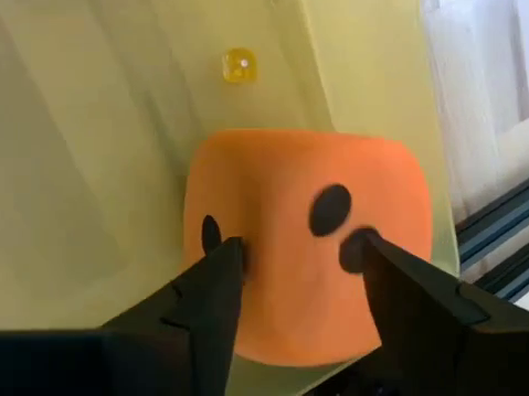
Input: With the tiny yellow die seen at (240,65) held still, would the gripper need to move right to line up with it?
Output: No
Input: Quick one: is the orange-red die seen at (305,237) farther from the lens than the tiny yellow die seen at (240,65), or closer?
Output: Closer
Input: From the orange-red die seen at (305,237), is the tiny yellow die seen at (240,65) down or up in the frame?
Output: Up
